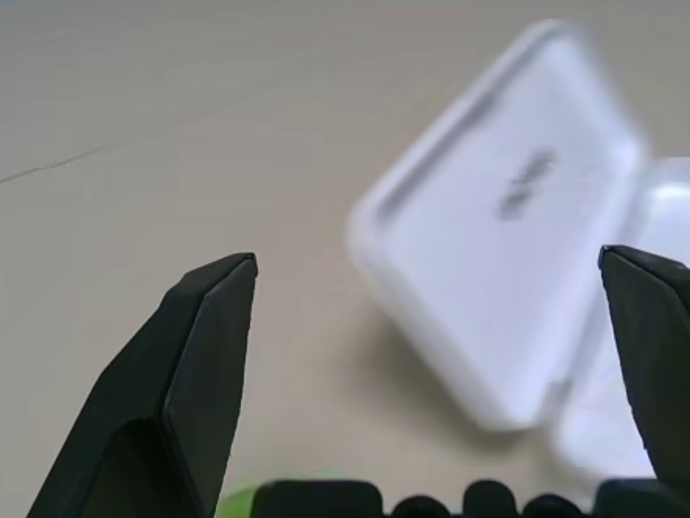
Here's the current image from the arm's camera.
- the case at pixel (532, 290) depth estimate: 22.3 centimeters
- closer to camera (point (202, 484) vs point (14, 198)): point (202, 484)
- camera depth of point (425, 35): 52.0 centimeters
